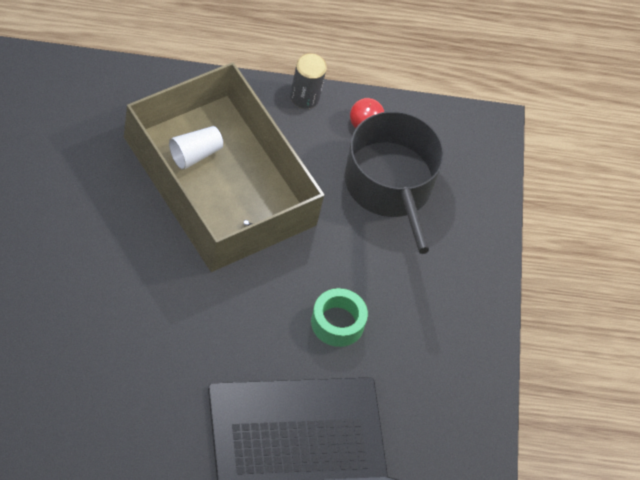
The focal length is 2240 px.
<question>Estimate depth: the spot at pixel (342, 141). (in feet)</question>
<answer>16.0</answer>
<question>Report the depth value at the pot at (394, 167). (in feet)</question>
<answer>16.0</answer>
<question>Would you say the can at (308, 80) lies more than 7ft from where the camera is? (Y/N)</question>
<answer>Y</answer>
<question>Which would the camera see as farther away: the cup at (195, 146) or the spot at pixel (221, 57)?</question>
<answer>spot at pixel (221, 57)</answer>
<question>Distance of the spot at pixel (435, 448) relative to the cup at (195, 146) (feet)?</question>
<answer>2.7</answer>
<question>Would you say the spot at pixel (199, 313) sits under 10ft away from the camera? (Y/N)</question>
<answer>N</answer>
